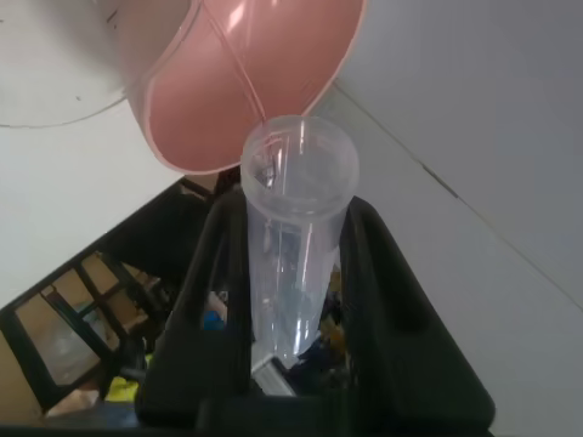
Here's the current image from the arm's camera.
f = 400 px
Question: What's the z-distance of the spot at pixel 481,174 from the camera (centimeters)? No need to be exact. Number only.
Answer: 35

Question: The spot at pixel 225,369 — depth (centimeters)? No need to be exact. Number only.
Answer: 7

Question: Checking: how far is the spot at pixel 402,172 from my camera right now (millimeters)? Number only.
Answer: 428

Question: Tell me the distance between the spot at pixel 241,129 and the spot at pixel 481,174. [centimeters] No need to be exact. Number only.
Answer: 21

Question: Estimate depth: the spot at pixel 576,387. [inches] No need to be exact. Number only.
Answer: 16

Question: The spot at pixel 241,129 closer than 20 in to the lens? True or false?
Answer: True

